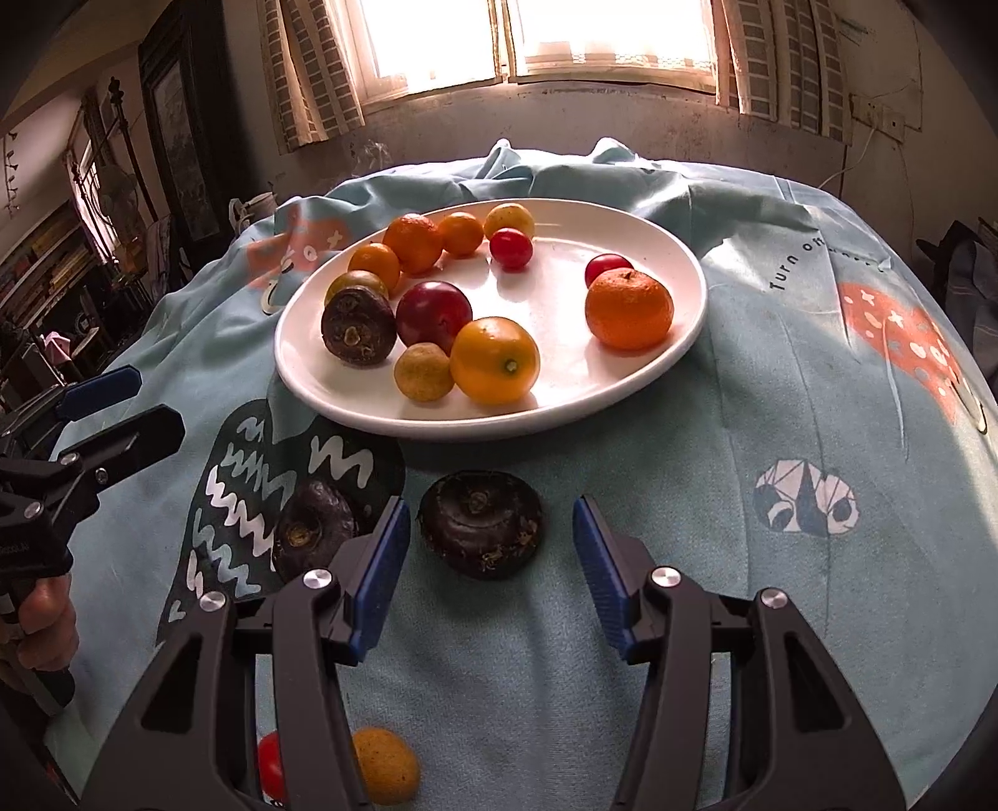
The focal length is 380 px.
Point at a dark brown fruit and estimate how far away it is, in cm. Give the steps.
Pixel: (478, 523)
Edges: (419, 523), (542, 527)
Apparent size = √((542 - 419)² + (527 - 523)²) = 123 px
True size ≈ 4.2 cm
Depth = focal length × true size / apparent size = 380 × 4.2 / 123 = 13.0 cm
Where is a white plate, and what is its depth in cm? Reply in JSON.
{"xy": [686, 269], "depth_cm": 19.1}
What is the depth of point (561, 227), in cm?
27.7
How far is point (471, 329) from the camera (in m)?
0.152
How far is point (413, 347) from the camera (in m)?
0.167
